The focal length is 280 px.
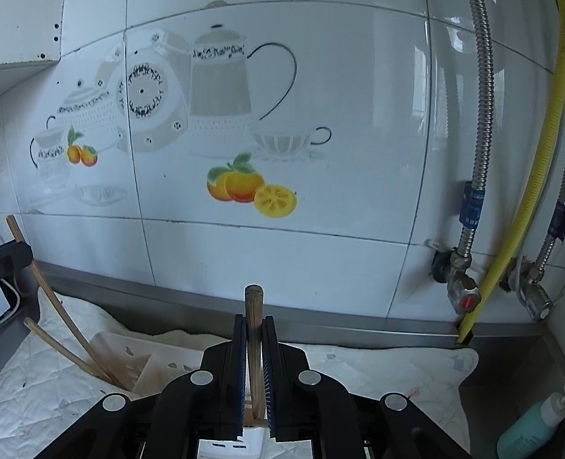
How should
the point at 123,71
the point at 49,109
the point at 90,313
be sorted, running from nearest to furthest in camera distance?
the point at 123,71, the point at 49,109, the point at 90,313

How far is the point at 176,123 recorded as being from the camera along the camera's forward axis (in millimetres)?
279

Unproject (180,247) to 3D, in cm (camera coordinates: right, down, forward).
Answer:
(-13.1, 2.3, 34.6)

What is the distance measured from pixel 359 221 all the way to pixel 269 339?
0.729 ft

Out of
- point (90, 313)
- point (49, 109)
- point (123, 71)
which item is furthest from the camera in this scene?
point (90, 313)

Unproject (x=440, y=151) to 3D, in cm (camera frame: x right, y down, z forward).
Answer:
(16.6, -8.3, 25.1)

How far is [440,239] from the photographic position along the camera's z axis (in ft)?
0.95

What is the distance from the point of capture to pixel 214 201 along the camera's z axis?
0.31 metres

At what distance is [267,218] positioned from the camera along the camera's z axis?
312 mm

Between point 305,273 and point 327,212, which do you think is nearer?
point 327,212

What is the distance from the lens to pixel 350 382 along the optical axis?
342 mm

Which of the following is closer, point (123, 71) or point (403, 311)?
point (123, 71)

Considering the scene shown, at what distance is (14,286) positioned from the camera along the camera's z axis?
439 millimetres

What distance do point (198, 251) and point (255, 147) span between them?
150 millimetres

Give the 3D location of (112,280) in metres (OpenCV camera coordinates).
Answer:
(-0.271, 0.078, 0.386)

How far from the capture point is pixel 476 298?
0.23 meters

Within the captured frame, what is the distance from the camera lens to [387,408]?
62mm

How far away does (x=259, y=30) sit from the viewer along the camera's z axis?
0.748ft

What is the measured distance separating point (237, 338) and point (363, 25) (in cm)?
28.4

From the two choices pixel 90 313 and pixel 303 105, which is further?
pixel 90 313

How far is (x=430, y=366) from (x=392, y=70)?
1.197 feet

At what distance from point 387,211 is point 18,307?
774 mm

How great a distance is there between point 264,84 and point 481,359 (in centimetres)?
46.4
